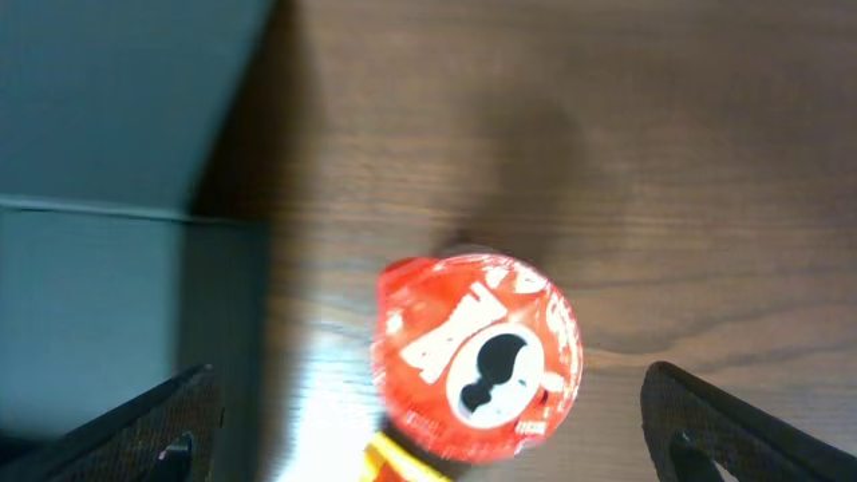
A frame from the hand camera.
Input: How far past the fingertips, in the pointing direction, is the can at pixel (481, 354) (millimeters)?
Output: 44 millimeters
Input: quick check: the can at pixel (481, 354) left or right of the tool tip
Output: Right
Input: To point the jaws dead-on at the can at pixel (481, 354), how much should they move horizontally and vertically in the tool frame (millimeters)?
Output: Right by 19 millimeters; down by 24 millimeters
